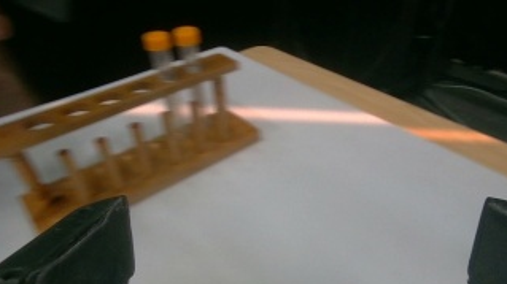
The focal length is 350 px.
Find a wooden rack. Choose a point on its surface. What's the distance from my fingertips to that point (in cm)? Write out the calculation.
Where the fingertips would meet: at (292, 210), depth: about 11.2 cm
Wooden rack: at (135, 172), depth: about 34.3 cm
Ahead = object depth - fingertip depth = 34.3 - 11.2 = 23.1 cm
Right of the fingertips: about -13.7 cm
Down from the fingertips: about -2.4 cm
Distance = sqrt(ahead^2 + right^2 + down^2) = sqrt(23.1^2 + (-13.7)^2 + (-2.4)^2) = 27.0 cm
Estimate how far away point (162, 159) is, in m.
0.36
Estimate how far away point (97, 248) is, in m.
0.07
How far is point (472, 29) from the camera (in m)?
1.85
